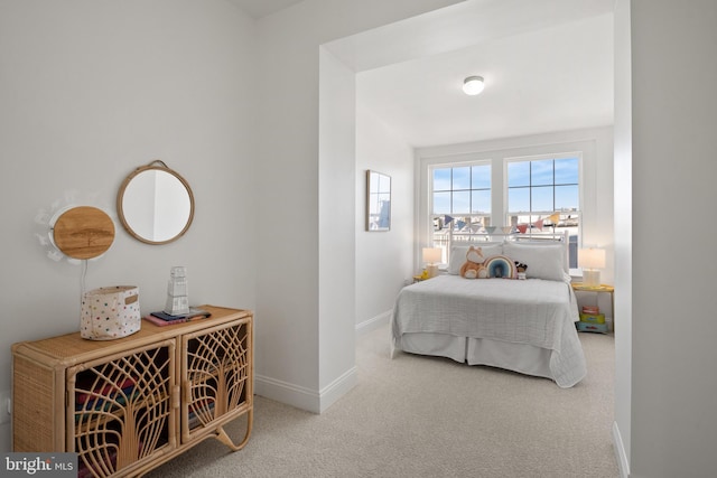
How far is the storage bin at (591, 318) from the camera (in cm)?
429.9
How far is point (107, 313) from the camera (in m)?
1.481
